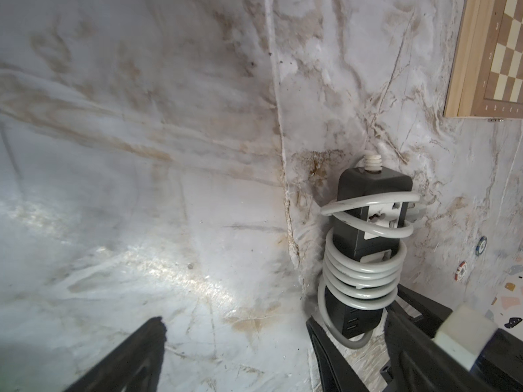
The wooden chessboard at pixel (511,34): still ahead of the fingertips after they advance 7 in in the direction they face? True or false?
True
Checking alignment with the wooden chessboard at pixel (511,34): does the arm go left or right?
right
